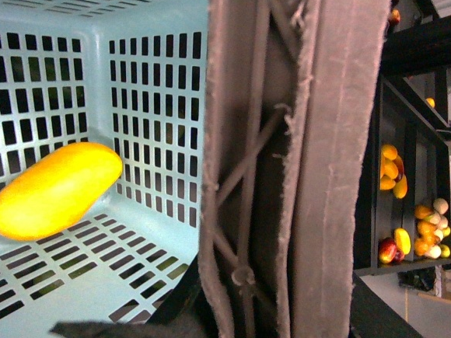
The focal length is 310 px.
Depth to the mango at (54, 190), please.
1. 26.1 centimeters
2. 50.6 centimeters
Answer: 1
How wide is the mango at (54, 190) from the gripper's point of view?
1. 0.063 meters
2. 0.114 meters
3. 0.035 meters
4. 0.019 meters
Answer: 1
